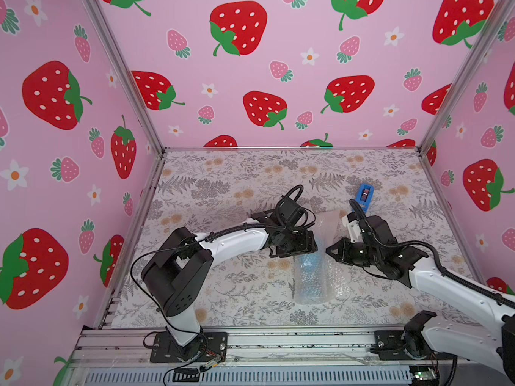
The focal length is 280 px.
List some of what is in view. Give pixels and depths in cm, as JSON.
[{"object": "aluminium rail frame", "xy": [267, 345], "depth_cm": 77.0}]
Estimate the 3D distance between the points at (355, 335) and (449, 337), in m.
0.276
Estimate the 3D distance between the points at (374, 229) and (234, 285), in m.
0.474
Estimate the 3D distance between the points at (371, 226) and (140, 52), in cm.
92.0
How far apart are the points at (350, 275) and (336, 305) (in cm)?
10.5
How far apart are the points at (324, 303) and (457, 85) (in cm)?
89.8
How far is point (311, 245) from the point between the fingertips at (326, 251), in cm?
8.2
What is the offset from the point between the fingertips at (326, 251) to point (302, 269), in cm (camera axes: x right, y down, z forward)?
-7.5, 4.5, -2.5
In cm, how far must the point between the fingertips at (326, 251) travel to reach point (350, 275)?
12.9
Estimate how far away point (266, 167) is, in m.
1.185
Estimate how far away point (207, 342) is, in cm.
75.8
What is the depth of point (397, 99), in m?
1.095
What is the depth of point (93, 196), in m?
0.829
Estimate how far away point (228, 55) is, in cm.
95.4
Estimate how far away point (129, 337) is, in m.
0.785
